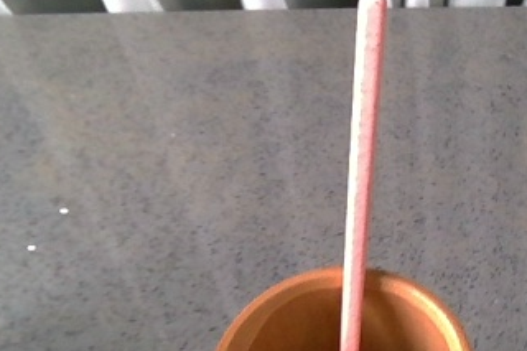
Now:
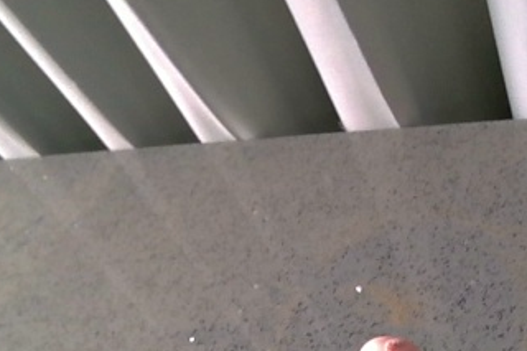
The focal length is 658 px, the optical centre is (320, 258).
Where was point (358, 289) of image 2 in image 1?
out of view
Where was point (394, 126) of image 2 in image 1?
[7, 12]
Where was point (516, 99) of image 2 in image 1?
out of view
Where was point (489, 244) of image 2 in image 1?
[43, 97]
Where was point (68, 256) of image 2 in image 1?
out of view
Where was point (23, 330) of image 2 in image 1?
out of view
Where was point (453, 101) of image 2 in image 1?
out of view
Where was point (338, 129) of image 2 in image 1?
out of view
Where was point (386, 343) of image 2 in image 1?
moved
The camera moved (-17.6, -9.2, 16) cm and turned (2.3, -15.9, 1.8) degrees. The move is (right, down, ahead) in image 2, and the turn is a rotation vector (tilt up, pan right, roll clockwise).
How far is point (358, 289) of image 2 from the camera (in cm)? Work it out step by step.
Match in image 1: out of view, so can't triangulate
Depth by eye ≈ 41.7 cm
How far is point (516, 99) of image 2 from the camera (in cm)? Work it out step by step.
Match in image 1: out of view, so can't triangulate
Depth by eye ≈ 46.9 cm
